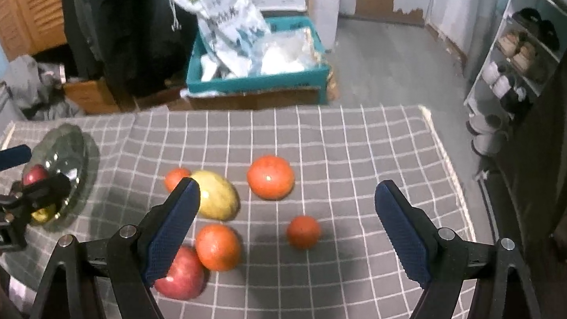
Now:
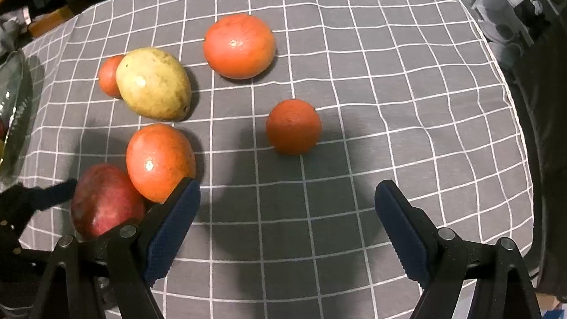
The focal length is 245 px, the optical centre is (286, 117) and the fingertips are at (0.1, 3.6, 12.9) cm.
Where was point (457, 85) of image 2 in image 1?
[418, 199]
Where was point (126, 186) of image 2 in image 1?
[194, 259]
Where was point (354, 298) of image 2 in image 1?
out of view
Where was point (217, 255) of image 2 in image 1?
[250, 306]
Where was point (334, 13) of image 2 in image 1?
[334, 150]
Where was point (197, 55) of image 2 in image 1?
[237, 176]
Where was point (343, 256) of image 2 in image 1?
[331, 309]
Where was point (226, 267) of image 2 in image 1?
[255, 313]
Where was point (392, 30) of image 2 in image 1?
[375, 163]
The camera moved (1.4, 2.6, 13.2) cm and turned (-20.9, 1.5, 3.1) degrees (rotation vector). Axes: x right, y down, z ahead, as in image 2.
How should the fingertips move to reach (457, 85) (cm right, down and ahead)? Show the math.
In image 1: (418, 199)
Lens distortion: too large to triangulate
Depth ≈ 21.3 cm
Right of the camera ≈ 18.1 cm
Down from the camera ≈ -3.4 cm
From the fingertips = (right, down, depth) − fingertips = (18.1, -3.4, 21.3) − (0.1, 3.6, 12.9) = (18.0, -7.0, 8.4) cm
If I closed now, would that point be between the fingertips? no
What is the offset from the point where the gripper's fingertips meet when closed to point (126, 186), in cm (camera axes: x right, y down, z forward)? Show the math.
In image 1: (194, 259)
Lens distortion: too large to triangulate
Depth ≈ 15.1 cm
Right of the camera ≈ -12.1 cm
Down from the camera ≈ 5.2 cm
From the fingertips = (right, down, depth) − fingertips = (-12.1, 5.2, 15.1) − (0.1, 3.6, 12.9) = (-12.2, 1.6, 2.2) cm
If I closed now, would that point be between the fingertips? no
